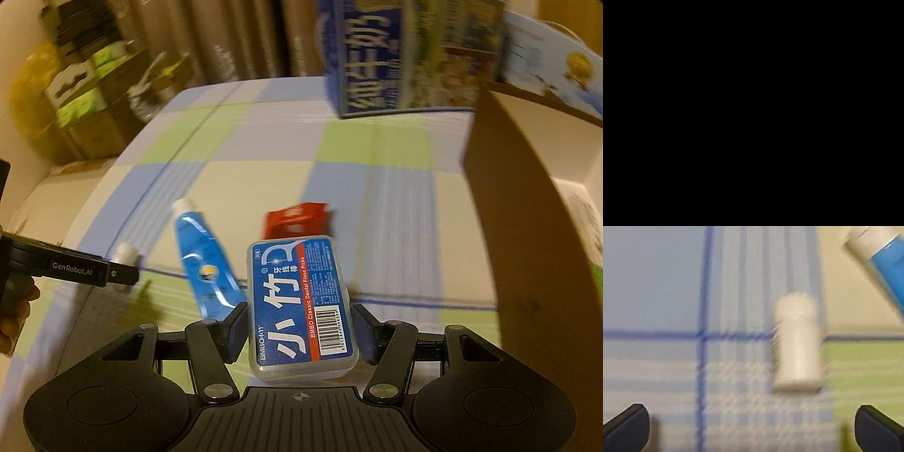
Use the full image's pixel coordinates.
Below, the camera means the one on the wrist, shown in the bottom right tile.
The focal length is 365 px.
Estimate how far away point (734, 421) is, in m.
0.180
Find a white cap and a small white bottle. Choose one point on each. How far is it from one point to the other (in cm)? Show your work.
White cap: pixel (871, 234), depth ≈ 21.3 cm
Small white bottle: pixel (797, 349), depth ≈ 17.9 cm
Difference across the image ≈ 8.5 cm
Depth difference = 21.3 - 17.9 = 3.4 cm
Total distance = √(difference across the image² + depth difference²) = √(8.5² + 3.4²) = 9.2 cm
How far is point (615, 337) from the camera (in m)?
0.190
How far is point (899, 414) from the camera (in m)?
0.192
